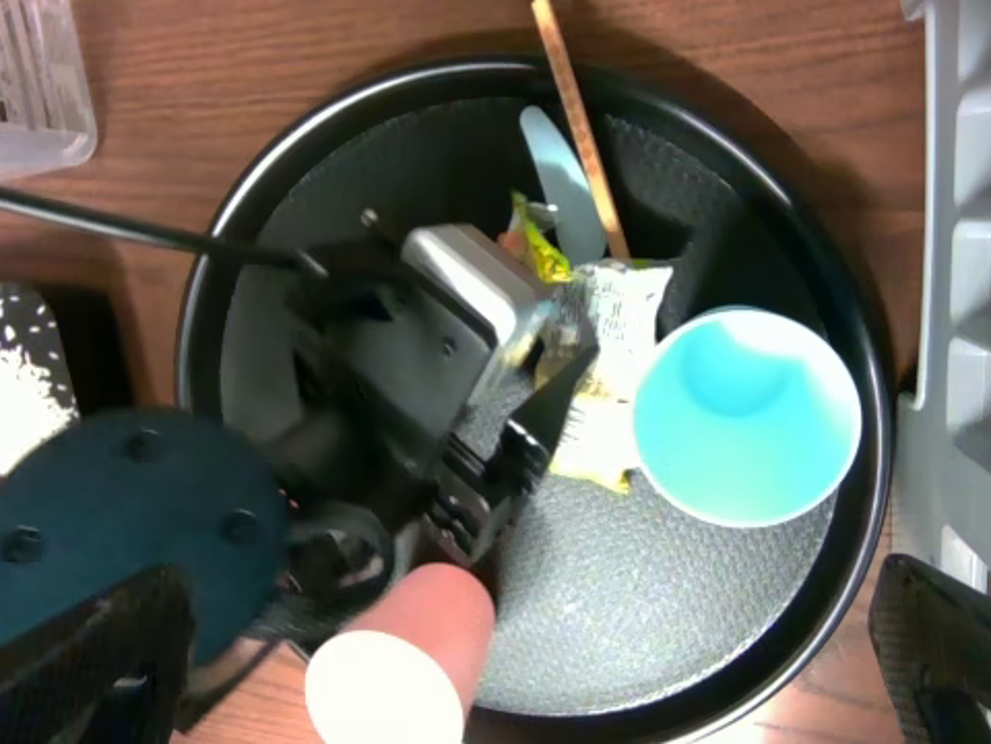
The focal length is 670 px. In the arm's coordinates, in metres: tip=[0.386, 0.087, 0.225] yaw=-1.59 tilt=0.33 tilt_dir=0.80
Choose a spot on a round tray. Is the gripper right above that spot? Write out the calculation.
Round tray: pixel (667, 610)
Going straight down, the gripper lands at: (639, 379)
Error right in the image ~ 0.014 m
Error up in the image ~ -0.136 m
Image right, in the arm's axes = (cos(yaw), sin(yaw)) = (cos(-1.59), sin(-1.59)) = (-0.019, -1.000)
Image up, in the arm's axes = (-sin(yaw), cos(yaw)) = (1.000, -0.019)
Move = error right * image right + error up * image up = 0.014 * (-0.019, -1.000) + (-0.136) * (1.000, -0.019) = (-0.136, -0.011) m
Goal = tip + move = (0.386, 0.087) + (-0.136, -0.011) = (0.250, 0.076) m
Distance to move = sqrt((-0.136)**2 + (-0.011)**2) = 0.136 m
Lined up (within 0.02 m)? 0.136 >= 0.02, so no
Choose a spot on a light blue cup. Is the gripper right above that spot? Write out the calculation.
Light blue cup: pixel (746, 404)
Going straight down, the gripper lands at: (639, 379)
Error right in the image ~ 0.042 m
Error up in the image ~ -0.021 m
Image right, in the arm's axes = (cos(yaw), sin(yaw)) = (cos(-1.59), sin(-1.59)) = (-0.019, -1.000)
Image up, in the arm's axes = (-sin(yaw), cos(yaw)) = (1.000, -0.019)
Move = error right * image right + error up * image up = 0.042 * (-0.019, -1.000) + (-0.021) * (1.000, -0.019) = (-0.022, -0.042) m
Goal = tip + move = (0.386, 0.087) + (-0.022, -0.042) = (0.364, 0.045) m
Distance to move = sqrt((-0.022)**2 + (-0.042)**2) = 0.047 m
Lined up (within 0.02 m)? 0.047 >= 0.02, so no
